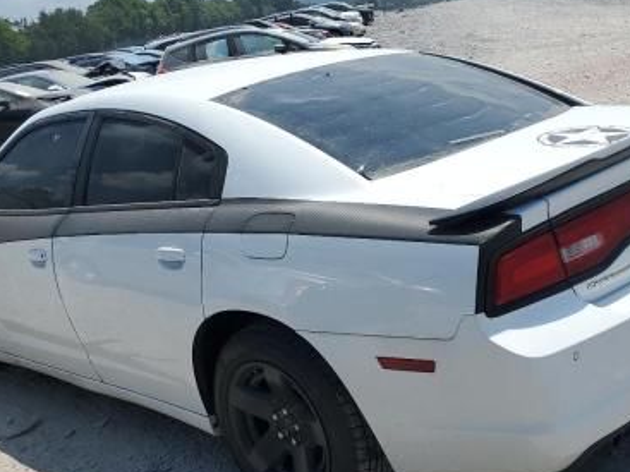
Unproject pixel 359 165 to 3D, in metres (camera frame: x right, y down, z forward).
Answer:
(0.16, -0.25, 3.23)

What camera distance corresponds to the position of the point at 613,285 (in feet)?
9.30

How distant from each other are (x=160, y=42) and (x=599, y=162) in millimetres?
35064

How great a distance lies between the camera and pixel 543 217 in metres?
2.70

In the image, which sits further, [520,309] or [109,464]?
[109,464]

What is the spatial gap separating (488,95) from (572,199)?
4.34ft

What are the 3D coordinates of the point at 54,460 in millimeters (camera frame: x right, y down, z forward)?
(-1232, 1063, 4336)

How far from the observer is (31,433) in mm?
4672

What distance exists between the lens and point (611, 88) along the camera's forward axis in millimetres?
12672

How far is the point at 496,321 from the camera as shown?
2629 mm

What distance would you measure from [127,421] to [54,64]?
91.8 feet

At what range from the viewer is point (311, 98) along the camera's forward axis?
12.2 feet

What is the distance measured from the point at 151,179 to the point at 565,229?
5.78ft

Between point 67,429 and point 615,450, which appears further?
point 67,429

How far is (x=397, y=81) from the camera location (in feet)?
13.1

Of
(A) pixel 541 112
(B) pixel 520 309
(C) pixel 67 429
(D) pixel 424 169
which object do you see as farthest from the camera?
(C) pixel 67 429

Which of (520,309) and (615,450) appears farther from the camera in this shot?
(615,450)

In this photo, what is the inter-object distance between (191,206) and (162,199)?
0.71ft

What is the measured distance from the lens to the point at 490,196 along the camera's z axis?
8.78ft

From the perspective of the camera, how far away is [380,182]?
3.12m

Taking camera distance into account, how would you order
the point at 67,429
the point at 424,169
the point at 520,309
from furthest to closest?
the point at 67,429 → the point at 424,169 → the point at 520,309

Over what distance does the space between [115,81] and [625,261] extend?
16479 mm

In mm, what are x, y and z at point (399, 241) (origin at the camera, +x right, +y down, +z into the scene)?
(257, 16, 2785)
